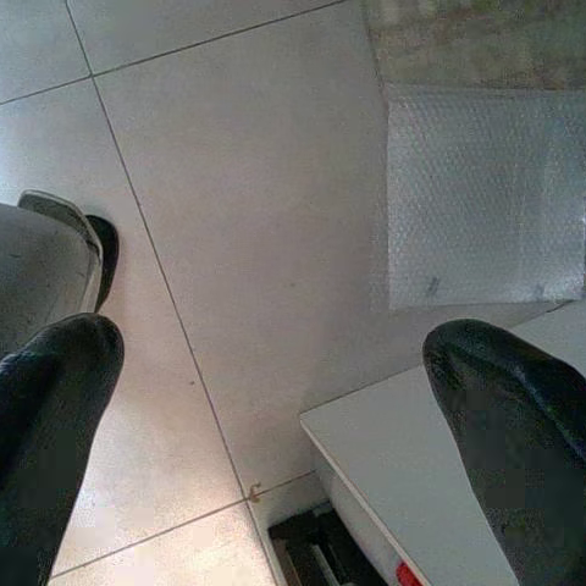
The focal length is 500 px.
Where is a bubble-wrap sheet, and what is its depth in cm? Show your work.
Location: (491, 167)
Opposite edges: (494, 90), (494, 300)
Size in the image = 300 − 90 = 210 px
True size ≈ 26.0 cm
Depth = focal length × true size ÷ size in the image = 500 × 26.0 ÷ 210 = 61.9 cm
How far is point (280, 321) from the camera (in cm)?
62.6
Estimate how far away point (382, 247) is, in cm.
61.5
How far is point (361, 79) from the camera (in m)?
0.58
